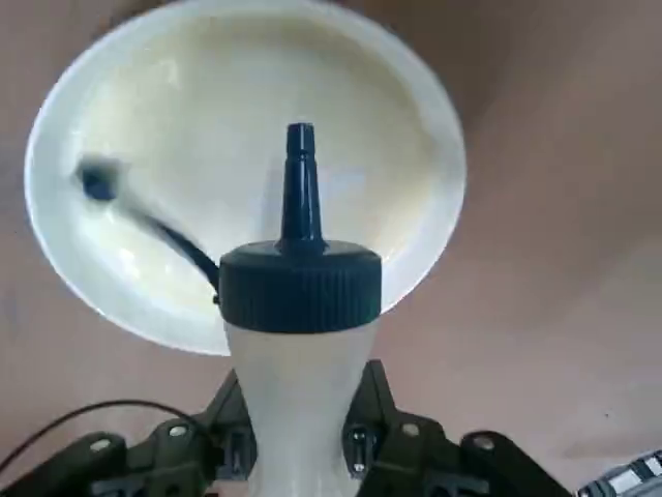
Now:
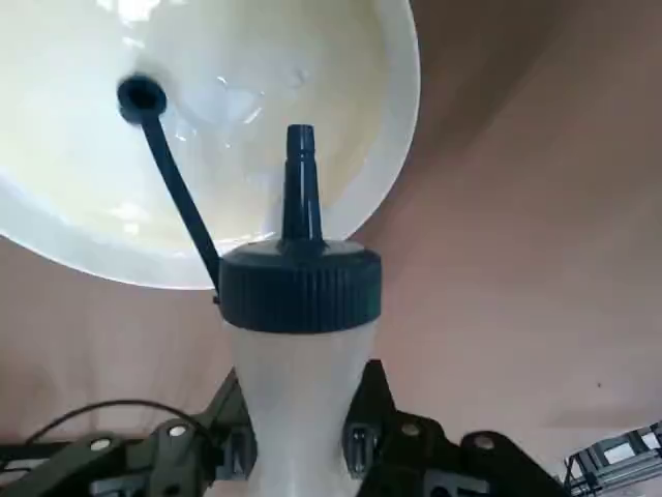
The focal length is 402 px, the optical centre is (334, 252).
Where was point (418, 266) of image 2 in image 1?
[445, 318]
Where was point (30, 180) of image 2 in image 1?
[130, 269]
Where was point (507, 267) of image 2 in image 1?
[521, 314]
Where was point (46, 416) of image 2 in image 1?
hidden
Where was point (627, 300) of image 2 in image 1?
[625, 336]
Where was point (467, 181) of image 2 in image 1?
[488, 246]
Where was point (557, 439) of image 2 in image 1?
[567, 471]
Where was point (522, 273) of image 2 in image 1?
[534, 318]
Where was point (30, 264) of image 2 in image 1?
[107, 337]
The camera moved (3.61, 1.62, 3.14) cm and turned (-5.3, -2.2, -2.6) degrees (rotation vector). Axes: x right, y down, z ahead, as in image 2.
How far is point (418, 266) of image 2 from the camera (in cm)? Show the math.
Match in image 1: (445, 318)
Lens distortion: small
With the camera's turn undone = (445, 318) rotated by (5.3, 2.2, 2.6) degrees = (458, 286)
Shift in x = 458 − 418 = 40 px
Pixels from centre = 458 − 334 = 124 px
Depth = (focal length × move right − pixels from centre × move ahead) / shift = (402 × 3.61 − 124 × 3.14) / 40 = (1451.22 − 389.36) / 40 = 1061.86 / 40 = 26.5 cm
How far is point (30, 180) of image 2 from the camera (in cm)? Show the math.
Match in image 1: (130, 269)
Lens distortion: small
With the camera's turn undone = (130, 269) rotated by (5.3, 2.2, 2.6) degrees = (149, 223)
Shift in x = 149 − 30 = 119 px
Pixels from centre = 149 − 334 = -185 px
Depth = (focal length × move right − pixels from centre × move ahead) / shift = (402 × 3.61 − (-185) × 3.14) / 119 = (1451.22 − (-580.9)) / 119 = 2032.12 / 119 = 17.1 cm
